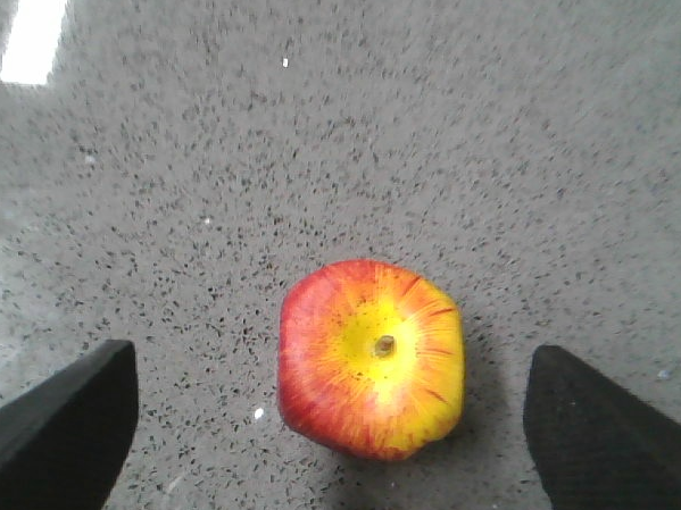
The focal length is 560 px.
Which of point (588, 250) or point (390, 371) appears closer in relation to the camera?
point (390, 371)

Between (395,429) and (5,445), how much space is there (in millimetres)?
114

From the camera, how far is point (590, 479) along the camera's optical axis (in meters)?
0.088

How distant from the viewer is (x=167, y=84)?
27.8cm

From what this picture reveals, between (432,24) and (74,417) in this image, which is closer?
(74,417)

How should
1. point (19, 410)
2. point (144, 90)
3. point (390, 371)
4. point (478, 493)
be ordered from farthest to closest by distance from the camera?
point (144, 90) → point (478, 493) → point (390, 371) → point (19, 410)

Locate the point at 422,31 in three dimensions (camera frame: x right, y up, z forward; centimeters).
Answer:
(4.6, 12.6, 31.5)

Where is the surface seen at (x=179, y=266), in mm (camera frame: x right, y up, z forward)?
(-70, -5, 243)

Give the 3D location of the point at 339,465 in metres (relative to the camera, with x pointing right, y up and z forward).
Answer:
(-0.001, -0.082, 0.222)

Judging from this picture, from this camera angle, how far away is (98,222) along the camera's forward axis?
9.65 inches

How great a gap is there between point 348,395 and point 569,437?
0.084 meters

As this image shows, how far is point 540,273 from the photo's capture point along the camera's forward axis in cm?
26.6

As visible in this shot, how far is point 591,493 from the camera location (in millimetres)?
88

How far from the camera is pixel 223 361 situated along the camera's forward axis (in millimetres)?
230

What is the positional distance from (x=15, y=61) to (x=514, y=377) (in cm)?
27.6

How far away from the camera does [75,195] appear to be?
248mm

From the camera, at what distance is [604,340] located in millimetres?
258

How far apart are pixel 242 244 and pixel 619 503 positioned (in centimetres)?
19.3

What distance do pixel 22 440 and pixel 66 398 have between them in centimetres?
1.1

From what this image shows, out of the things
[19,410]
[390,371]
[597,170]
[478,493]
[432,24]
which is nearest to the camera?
[19,410]

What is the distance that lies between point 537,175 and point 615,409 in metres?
0.219

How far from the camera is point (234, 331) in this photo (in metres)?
0.236

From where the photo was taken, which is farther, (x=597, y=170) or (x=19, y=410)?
(x=597, y=170)
